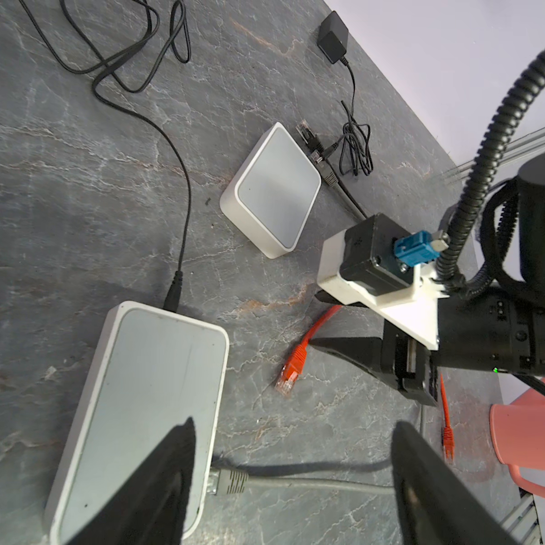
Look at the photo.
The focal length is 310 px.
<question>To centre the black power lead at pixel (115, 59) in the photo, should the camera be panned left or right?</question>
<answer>left</answer>
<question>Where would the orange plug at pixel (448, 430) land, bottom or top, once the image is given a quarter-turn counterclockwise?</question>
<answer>top</answer>
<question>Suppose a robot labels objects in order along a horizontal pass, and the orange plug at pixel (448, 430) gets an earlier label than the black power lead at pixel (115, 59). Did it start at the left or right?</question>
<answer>right</answer>
